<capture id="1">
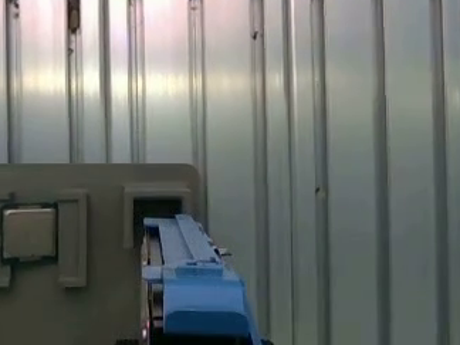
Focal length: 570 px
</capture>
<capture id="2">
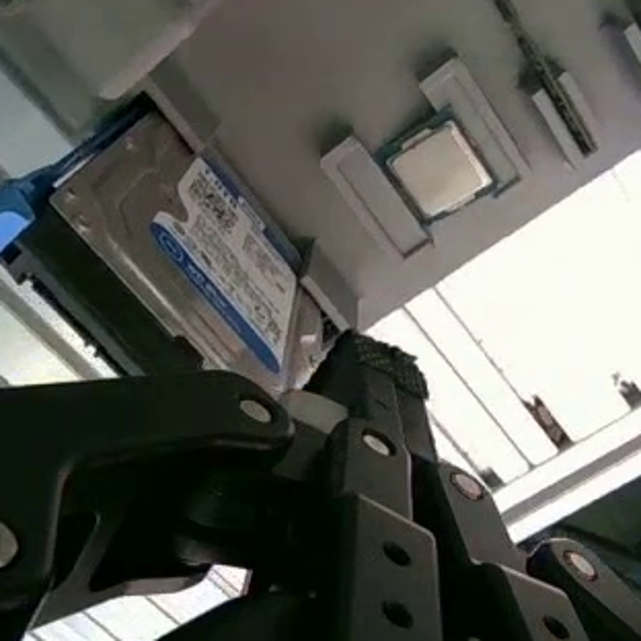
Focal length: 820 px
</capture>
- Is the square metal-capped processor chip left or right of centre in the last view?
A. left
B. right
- B
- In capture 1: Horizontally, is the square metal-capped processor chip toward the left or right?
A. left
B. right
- A
